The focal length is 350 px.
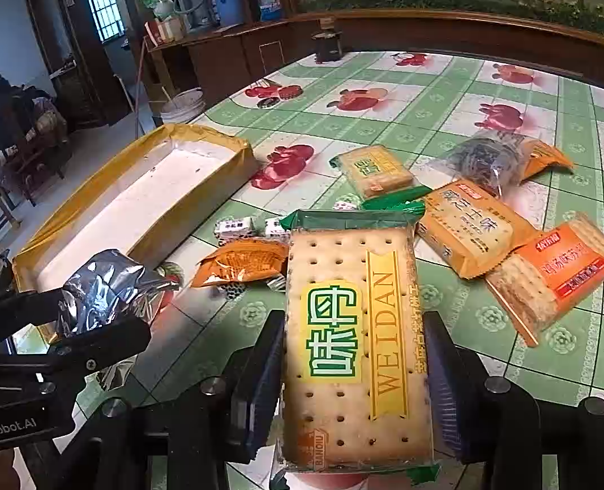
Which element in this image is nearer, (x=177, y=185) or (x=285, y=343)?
(x=285, y=343)

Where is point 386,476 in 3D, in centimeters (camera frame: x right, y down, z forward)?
(4.1, 12.7, 15.6)

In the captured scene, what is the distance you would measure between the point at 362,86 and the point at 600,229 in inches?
16.41

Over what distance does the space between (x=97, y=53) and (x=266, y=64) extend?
2750 mm

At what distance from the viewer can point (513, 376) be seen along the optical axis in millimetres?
172

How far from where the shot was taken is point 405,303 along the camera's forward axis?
4.26 inches

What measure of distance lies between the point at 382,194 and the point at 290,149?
0.171 m

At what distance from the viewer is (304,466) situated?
8.7 cm

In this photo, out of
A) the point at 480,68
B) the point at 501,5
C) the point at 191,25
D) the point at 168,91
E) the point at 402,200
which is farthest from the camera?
the point at 168,91

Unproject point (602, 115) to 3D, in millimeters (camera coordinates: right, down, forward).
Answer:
(422, -185, 334)

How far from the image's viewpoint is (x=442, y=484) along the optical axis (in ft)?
0.471

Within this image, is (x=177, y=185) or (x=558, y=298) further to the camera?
(x=177, y=185)

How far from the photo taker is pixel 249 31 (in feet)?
4.466

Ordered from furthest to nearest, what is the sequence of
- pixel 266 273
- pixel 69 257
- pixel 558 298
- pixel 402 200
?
pixel 69 257 → pixel 402 200 → pixel 266 273 → pixel 558 298

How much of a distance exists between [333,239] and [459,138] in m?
0.305

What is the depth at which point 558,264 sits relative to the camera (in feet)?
0.631

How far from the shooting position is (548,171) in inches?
11.25

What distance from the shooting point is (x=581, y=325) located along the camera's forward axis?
6.94 inches

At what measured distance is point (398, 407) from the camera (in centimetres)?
9.1

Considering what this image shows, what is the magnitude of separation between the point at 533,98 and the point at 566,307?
37.9 centimetres

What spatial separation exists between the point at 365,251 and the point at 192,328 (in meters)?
0.185

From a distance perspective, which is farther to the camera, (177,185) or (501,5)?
(501,5)

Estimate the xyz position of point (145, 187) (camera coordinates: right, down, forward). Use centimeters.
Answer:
(-21.1, -7.4, 43.0)
